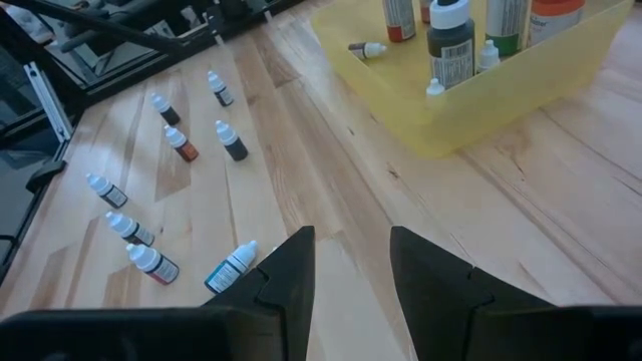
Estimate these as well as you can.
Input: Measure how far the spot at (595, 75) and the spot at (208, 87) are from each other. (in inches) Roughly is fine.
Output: 19 in
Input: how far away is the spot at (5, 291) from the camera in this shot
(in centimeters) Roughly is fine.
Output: 34 cm
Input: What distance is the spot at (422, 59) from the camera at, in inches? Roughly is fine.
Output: 15 in
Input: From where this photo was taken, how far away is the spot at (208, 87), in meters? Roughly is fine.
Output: 0.52 m
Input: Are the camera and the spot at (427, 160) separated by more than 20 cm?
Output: yep
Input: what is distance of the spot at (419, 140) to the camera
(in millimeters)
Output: 260 mm
